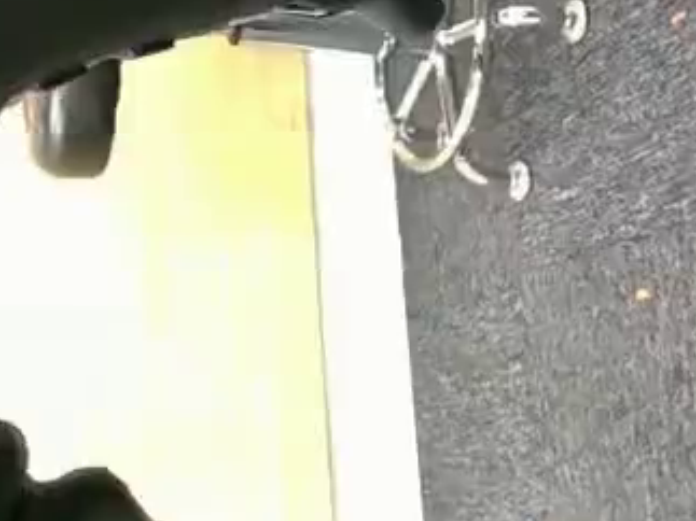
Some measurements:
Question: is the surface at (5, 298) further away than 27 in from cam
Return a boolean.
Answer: true

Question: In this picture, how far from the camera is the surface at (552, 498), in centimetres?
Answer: 78.7 cm

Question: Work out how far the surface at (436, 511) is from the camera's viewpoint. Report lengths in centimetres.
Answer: 97.5 cm

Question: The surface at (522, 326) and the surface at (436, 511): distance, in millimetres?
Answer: 246 mm

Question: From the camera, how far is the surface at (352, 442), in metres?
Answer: 1.042 m

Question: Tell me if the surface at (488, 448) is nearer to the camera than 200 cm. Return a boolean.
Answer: true

